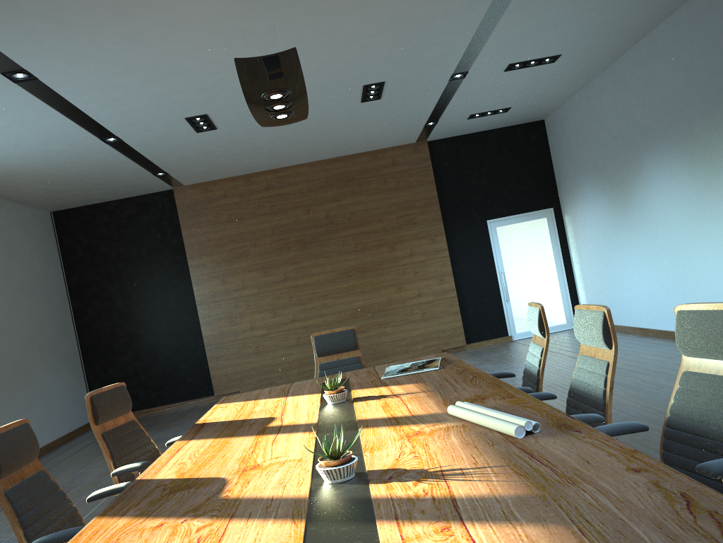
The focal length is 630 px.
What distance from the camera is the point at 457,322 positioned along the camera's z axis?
35.7ft

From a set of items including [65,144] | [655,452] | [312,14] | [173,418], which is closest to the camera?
[655,452]

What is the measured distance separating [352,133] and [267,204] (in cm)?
219

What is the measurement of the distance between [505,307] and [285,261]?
392 cm

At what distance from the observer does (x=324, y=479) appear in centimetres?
212

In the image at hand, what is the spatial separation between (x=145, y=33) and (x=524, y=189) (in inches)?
299

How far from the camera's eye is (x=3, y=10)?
420 centimetres

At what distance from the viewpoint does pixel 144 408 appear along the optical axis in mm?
10745

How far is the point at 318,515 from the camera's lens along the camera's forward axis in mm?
1832

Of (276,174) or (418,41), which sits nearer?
(418,41)

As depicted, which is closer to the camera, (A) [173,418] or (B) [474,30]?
(B) [474,30]

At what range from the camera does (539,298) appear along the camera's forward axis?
11.1 metres

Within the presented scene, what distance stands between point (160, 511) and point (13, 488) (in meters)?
1.01

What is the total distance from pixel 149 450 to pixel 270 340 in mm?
6672

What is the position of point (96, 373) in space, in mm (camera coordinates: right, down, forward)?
(-4538, 1251, 10706)

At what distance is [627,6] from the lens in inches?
250

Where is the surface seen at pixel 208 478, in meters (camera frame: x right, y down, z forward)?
(-0.61, 0.71, 2.49)

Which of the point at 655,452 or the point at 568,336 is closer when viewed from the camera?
the point at 655,452

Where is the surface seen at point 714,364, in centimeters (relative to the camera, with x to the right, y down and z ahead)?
(130, 24, 230)

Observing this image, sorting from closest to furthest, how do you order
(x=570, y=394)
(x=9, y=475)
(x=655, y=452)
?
(x=9, y=475)
(x=570, y=394)
(x=655, y=452)

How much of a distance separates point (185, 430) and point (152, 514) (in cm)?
661

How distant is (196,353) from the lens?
35.3 feet

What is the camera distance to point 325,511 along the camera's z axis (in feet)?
6.07
